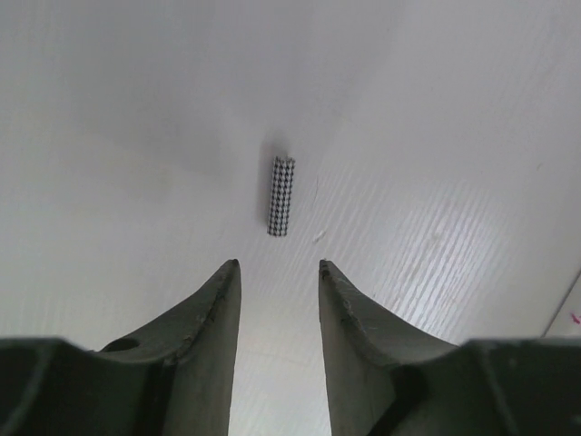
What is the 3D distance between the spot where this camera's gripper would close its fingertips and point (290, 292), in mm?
55

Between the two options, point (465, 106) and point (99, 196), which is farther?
point (465, 106)

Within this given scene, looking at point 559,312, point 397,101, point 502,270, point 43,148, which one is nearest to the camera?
point 43,148

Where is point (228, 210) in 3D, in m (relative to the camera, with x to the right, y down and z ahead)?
(-0.028, -0.003, 0.177)

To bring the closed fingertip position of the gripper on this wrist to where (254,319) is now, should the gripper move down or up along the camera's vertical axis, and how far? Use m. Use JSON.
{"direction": "down", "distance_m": 0.034}

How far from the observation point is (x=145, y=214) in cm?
16.9

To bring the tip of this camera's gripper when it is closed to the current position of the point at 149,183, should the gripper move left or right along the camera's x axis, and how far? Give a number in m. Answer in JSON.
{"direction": "left", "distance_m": 0.056}

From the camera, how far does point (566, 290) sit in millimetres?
244

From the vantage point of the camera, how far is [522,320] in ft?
0.803

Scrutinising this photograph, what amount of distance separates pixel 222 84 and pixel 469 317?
0.629 feet

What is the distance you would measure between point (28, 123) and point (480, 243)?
22.2cm

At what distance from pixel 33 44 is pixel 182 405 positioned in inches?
5.62

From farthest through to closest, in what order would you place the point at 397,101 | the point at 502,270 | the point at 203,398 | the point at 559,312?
the point at 559,312 → the point at 502,270 → the point at 397,101 → the point at 203,398

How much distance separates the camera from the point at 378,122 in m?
0.177

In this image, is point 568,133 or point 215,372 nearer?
point 215,372

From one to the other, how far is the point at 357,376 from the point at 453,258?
0.167 metres

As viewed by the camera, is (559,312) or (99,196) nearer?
(99,196)

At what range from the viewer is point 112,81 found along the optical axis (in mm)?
148

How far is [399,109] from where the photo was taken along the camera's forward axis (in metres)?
0.178

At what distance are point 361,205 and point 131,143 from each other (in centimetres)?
10.8

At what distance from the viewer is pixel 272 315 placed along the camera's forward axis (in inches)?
7.99

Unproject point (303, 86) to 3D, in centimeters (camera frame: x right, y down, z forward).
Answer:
(0.5, -5.5, 16.5)

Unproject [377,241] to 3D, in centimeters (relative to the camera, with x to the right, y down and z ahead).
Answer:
(4.4, 1.2, 20.0)

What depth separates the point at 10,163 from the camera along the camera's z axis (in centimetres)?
15.0

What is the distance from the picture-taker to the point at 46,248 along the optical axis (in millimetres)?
165

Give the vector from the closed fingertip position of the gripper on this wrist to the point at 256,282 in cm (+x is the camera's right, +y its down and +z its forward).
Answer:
(-1.3, 1.4, 4.4)

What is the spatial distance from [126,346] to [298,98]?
12.4 cm
